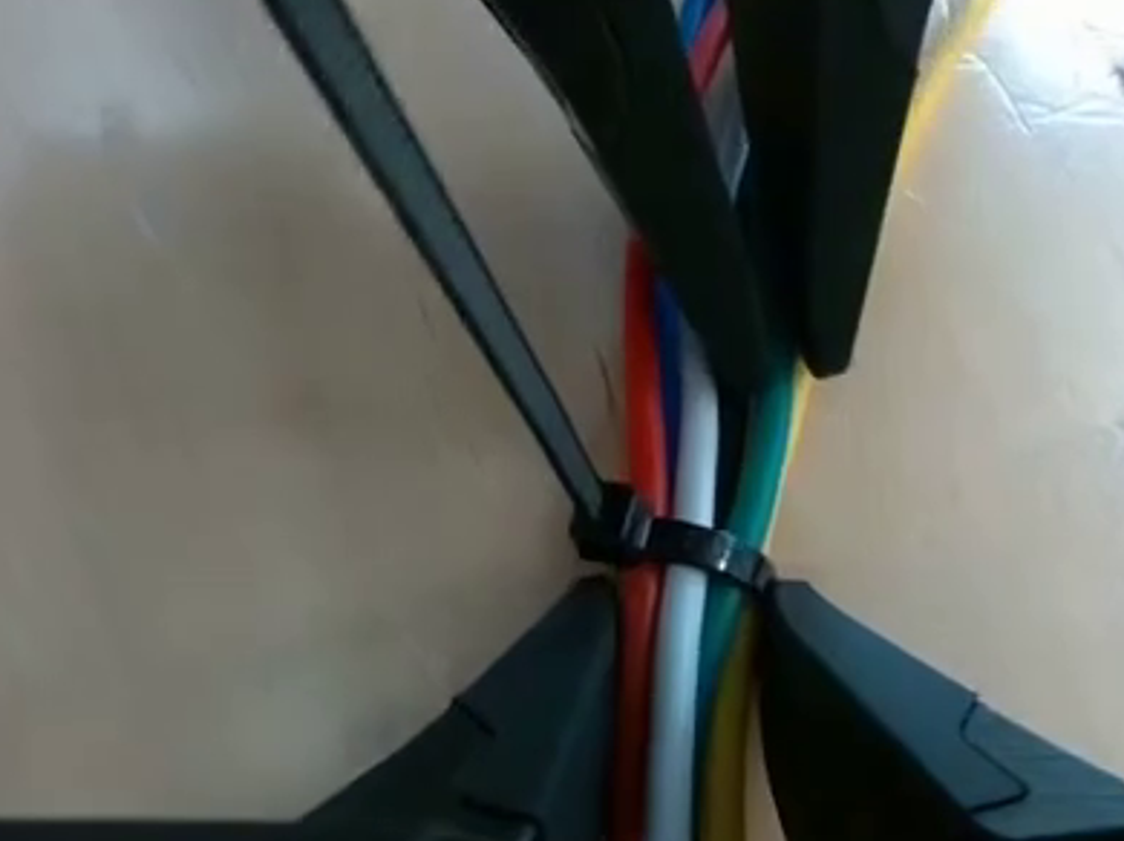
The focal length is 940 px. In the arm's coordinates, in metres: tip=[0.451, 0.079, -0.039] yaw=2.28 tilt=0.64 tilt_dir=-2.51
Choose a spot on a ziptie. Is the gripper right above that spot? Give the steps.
Ziptie: at (670, 545)
Going straight down, the gripper lands at: (713, 639)
Gap right in the picture ≈ -0.006 m
Gap up in the picture ≈ 0.009 m
Picture right, in the arm's axes = (cos(yaw), sin(yaw)) = (cos(2.28), sin(2.28)) = (-0.651, 0.759)
Picture up, in the arm's axes = (-sin(yaw), cos(yaw)) = (-0.759, -0.651)
Move = gap right × picture right + gap up × picture up = -0.006 × (-0.651, 0.759) + 0.009 × (-0.759, -0.651) = (-0.003, -0.010) m
Goal = tip + move = (0.451, 0.079) + (-0.003, -0.010) = (0.448, 0.069) m
Length of the move = √((-0.003)² + (-0.010)²) = 0.010 m
Lined up (within 0.02 m)? 0.010 < 0.02, so yes
